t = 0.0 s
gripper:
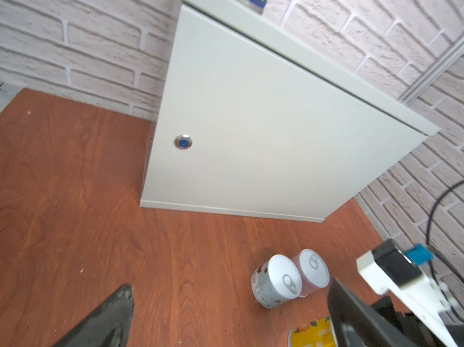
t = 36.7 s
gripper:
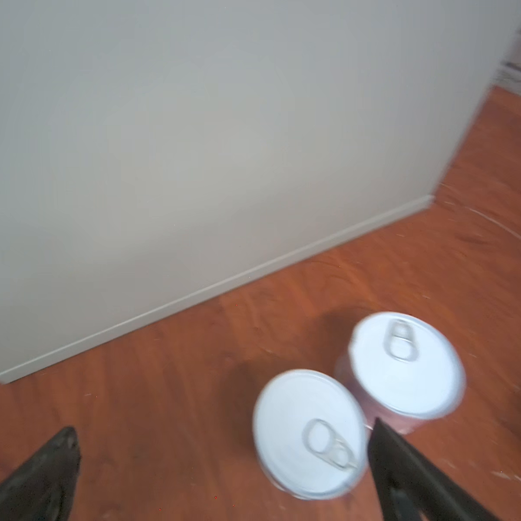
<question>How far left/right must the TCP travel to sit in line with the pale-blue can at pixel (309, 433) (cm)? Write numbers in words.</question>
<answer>six centimetres to the right</answer>
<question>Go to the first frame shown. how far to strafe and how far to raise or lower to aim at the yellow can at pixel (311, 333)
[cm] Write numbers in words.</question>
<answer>ten centimetres to the right; nineteen centimetres down</answer>
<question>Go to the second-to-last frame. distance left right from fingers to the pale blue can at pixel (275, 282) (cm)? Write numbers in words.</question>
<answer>eight centimetres to the right</answer>
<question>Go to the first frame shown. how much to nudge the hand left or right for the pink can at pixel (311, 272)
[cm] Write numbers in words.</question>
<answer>seventeen centimetres to the right</answer>
